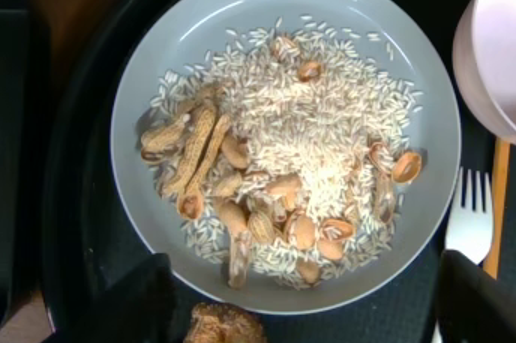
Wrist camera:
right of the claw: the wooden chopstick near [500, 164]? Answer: Yes.
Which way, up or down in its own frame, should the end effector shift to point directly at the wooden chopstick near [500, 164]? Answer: Down.
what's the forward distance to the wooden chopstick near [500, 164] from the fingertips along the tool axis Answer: 17 centimeters.
